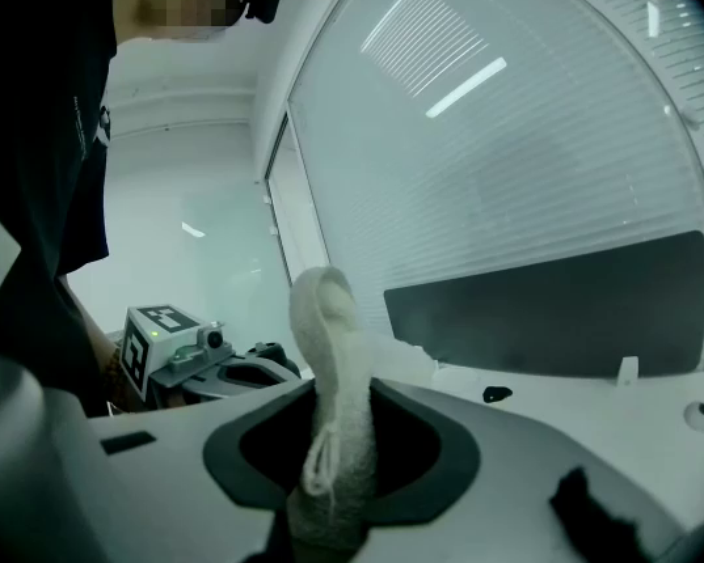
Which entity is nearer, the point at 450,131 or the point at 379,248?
the point at 450,131

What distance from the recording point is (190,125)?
1.591 m

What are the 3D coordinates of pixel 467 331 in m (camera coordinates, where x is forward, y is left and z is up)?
(0.460, -0.294, -0.127)

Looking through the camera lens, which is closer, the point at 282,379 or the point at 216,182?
the point at 282,379

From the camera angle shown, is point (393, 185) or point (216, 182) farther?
point (216, 182)

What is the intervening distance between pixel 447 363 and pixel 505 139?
0.585 m

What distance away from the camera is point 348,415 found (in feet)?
0.269

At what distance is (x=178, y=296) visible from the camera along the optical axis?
4.808 ft

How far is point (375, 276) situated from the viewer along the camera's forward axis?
779 millimetres

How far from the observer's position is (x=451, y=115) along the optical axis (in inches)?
15.31

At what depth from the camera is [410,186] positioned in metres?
0.554

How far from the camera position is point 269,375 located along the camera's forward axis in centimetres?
16.4

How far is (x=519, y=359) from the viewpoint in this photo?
0.358 m

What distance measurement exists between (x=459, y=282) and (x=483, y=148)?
322mm

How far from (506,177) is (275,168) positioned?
2.036 meters

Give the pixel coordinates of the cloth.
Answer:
(328, 329)

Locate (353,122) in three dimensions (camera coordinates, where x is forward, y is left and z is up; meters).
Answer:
(0.665, -0.011, 0.633)

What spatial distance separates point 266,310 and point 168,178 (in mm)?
1802
